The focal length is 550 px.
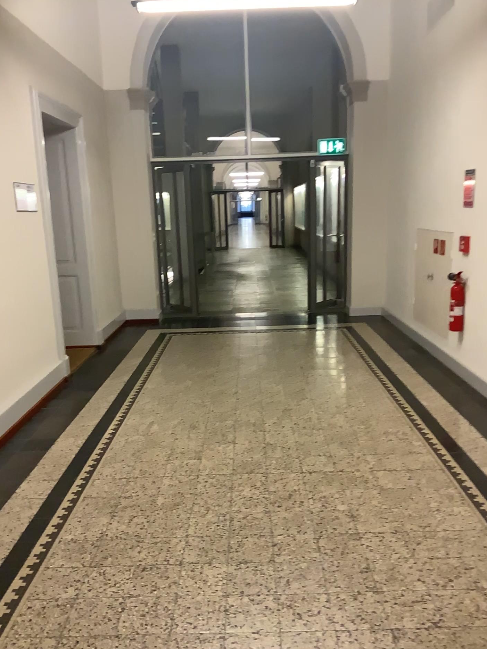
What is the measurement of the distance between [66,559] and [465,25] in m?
4.67

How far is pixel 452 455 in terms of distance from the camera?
10.9 feet

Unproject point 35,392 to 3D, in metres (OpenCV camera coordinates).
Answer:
(-1.62, 0.53, 4.32)

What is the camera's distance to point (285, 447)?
11.5 feet

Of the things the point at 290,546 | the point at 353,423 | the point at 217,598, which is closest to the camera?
the point at 217,598

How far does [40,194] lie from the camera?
4.51m

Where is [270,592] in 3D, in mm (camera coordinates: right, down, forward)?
(106, 1068, 2213)

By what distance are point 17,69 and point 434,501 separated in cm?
413

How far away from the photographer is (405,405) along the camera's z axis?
4114 millimetres

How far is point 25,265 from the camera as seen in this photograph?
425 centimetres

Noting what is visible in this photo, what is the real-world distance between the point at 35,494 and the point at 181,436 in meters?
1.03

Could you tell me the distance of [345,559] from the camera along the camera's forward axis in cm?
240

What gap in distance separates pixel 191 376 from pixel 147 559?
103 inches

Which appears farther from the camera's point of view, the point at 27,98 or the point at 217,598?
the point at 27,98

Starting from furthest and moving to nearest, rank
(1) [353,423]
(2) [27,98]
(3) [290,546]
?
(2) [27,98] → (1) [353,423] → (3) [290,546]

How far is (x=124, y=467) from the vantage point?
3303mm

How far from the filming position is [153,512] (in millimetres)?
2805

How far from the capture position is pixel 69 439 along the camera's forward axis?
370 centimetres

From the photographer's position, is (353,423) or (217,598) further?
(353,423)

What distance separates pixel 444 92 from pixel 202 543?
4354 mm

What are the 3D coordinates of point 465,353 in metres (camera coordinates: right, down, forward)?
(1.90, 0.25, 4.74)

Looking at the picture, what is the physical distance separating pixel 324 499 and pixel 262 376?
2096 mm

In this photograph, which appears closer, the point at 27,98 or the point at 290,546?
the point at 290,546
